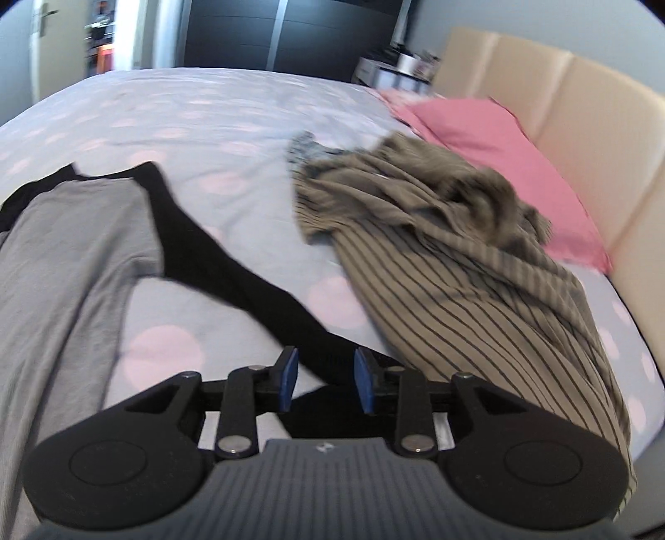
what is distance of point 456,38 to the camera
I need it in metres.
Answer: Around 1.143 m.
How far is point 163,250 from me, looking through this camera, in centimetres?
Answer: Around 30.0 cm.
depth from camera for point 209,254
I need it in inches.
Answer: Around 11.9 in.
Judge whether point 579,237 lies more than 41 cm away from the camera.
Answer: Yep.
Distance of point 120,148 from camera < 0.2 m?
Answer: Nope.
